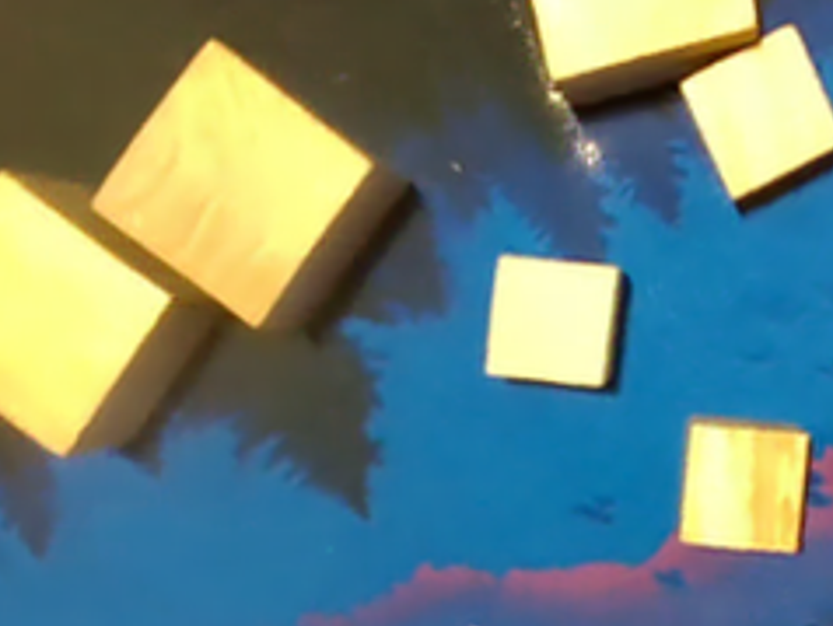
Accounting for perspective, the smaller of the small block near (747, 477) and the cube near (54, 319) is the small block.
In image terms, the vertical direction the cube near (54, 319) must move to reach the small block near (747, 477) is down.
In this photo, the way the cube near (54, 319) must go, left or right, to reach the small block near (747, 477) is right.
